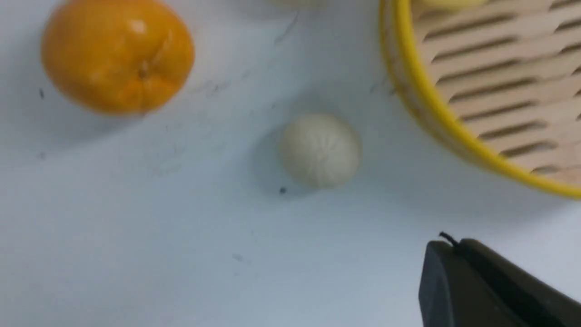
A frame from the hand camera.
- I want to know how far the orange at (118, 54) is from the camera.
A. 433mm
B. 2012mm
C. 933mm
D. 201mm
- D.
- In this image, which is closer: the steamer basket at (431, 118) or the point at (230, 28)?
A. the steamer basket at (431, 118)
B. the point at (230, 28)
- A.
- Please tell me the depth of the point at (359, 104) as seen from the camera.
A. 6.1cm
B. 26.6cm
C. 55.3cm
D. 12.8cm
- B.
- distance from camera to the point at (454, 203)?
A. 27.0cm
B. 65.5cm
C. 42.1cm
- A.
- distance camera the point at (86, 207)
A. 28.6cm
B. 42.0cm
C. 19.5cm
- A.
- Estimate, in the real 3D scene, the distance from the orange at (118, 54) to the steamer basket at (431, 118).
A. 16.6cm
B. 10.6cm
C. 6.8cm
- A.
